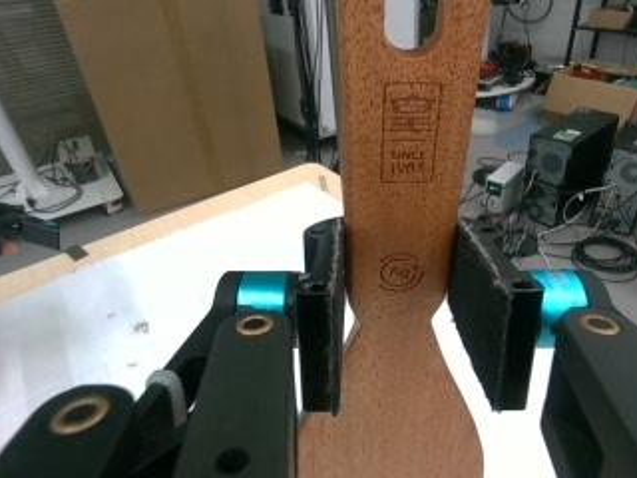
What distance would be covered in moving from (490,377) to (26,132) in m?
2.91

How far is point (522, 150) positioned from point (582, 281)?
97.71 inches

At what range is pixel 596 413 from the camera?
5.2 centimetres

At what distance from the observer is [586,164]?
155.6 cm

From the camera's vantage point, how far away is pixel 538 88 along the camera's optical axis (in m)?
2.91

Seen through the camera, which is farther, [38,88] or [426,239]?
[38,88]

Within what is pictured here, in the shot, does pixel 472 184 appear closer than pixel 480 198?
No

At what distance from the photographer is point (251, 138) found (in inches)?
85.61

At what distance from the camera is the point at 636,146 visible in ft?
4.70

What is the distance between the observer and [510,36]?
10.381ft

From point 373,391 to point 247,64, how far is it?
2095mm

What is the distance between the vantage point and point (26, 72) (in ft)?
7.64

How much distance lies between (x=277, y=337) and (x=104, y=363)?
1.607ft

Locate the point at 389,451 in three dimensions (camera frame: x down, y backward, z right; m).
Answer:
(0.051, -0.103, 0.017)

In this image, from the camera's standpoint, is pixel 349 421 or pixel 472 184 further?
pixel 472 184

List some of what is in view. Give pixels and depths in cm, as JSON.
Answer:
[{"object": "spatula", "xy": [407, 200], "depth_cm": 8.5}]

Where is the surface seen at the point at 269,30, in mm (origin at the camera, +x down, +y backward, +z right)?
(-1125, -2356, -259)

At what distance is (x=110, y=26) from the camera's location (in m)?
1.69
